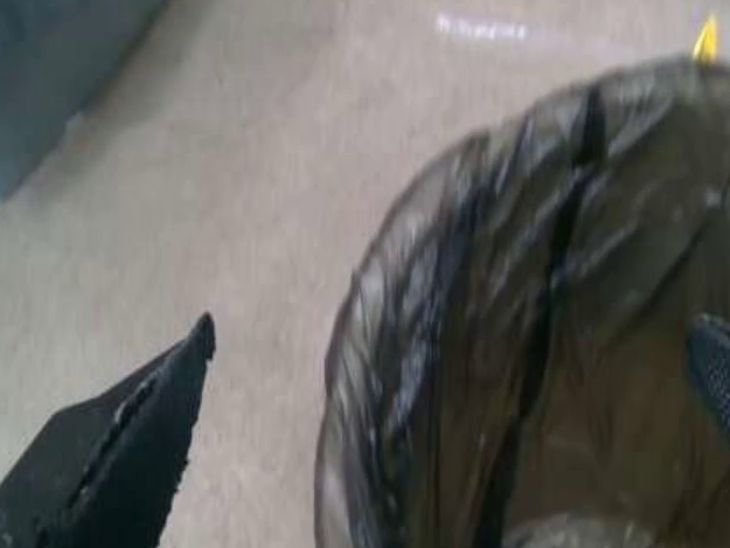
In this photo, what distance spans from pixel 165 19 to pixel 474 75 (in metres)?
0.442

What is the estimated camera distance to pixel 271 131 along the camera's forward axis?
67.1 cm

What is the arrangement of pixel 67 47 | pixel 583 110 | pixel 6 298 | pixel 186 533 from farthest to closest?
pixel 67 47, pixel 6 298, pixel 186 533, pixel 583 110

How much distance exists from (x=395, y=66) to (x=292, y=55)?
13.6 centimetres

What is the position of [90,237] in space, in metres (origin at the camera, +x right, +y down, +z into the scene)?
(-0.274, -0.026, 0.593)

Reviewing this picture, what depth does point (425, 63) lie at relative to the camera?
2.368ft

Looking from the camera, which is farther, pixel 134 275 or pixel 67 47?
pixel 67 47

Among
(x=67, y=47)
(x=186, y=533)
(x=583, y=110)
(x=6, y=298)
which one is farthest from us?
(x=67, y=47)

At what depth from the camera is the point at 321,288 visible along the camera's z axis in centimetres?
52.7

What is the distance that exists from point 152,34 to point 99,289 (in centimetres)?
36.7

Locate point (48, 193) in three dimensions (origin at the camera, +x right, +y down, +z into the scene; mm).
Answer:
(-340, -64, 641)

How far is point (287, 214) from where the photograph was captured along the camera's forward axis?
1.922 feet

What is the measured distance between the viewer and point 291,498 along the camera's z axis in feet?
1.357

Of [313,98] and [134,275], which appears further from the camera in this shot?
[313,98]

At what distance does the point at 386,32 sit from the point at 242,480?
0.506 m

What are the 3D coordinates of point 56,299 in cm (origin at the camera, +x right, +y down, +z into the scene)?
(-28.5, 1.9, 54.8)

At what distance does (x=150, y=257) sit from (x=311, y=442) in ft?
0.775

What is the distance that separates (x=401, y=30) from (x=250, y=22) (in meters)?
0.210

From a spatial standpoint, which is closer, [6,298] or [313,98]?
[6,298]

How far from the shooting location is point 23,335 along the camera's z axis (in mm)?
525

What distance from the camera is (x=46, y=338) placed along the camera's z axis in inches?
20.52

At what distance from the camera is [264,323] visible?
0.509 metres

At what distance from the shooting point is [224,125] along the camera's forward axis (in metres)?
0.684
